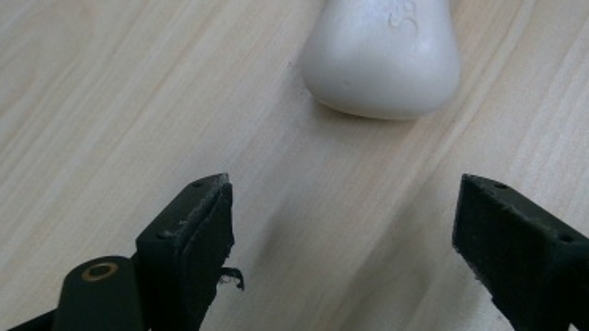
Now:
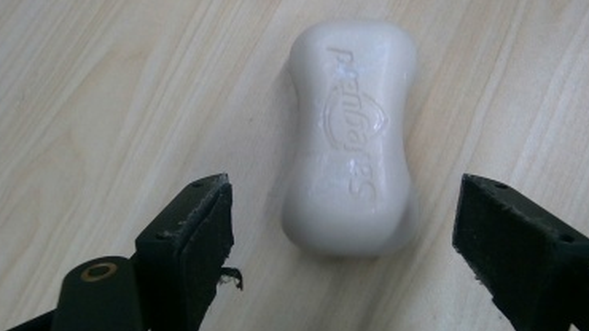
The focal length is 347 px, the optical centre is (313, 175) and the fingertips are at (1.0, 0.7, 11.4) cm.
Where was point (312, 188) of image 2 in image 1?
[346, 18]
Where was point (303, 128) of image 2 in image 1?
out of view
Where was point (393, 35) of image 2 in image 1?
out of view
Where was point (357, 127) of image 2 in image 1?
out of view
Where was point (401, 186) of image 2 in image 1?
[446, 31]
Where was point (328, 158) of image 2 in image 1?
out of view
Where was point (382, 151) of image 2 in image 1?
out of view
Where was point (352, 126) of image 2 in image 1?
out of view
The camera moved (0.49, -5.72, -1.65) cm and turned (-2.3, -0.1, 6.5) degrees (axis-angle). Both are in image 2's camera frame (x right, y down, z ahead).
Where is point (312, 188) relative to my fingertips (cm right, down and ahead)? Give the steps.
Same point in image 1: (346, 18)
Lens distortion: small
Without the rotation = (346, 18) rotated by (2.3, 0.1, -6.5) degrees = (328, -2)
Parallax in y = -2 - 188 = -190 px
Pixels from centre = -2 - 175 = -177 px
Depth = (focal length * move down - pixels from centre * move ahead) / parallax = (347 * (-5.72) - (-177) * (-1.65)) / (-190) = (-1984.84 - 292.05) / (-190) = -2276.89 / (-190) = 12.0 cm
Right of the camera = (x - centre x) * depth / focal length = (312 - 313) * 12.0 / 347 = 0.0 cm
Down from the camera = (y - centre y) * depth / focal length = (188 - 175) * 12.0 / 347 = 0.4 cm
Offset = (right, down, depth) - fingertips = (0.0, 0.4, 12.0) - (1.0, 0.7, 11.4) = (-1.0, -0.3, 0.6) cm
Would the fingertips close on that exact spot? maybe
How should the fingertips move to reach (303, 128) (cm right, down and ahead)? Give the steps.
Same point in image 1: out of view, so can't triangulate
Estimated depth: about 12.7 cm
Right of the camera = (x - centre x) * depth / focal length = (303 - 313) * 12.7 / 347 = -0.4 cm
Down from the camera = (y - centre y) * depth / focal length = (128 - 175) * 12.7 / 347 = -1.7 cm
Offset = (right, down, depth) - fingertips = (-0.4, -1.7, 12.7) - (1.0, 0.7, 11.4) = (-1.4, -2.4, 1.3) cm
Would the fingertips close on that exact spot? no
